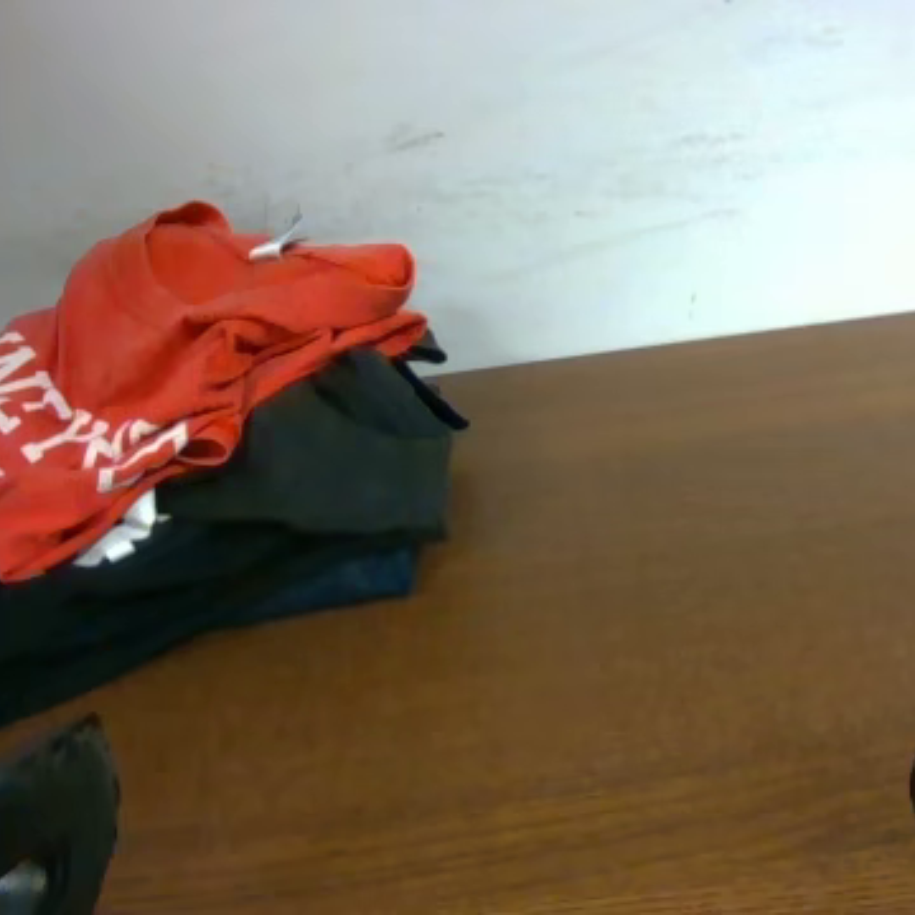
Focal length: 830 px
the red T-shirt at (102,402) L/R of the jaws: left
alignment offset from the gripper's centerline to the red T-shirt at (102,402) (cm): left by 19.5 and down by 7.2
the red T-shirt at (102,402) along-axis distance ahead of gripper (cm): 28.4
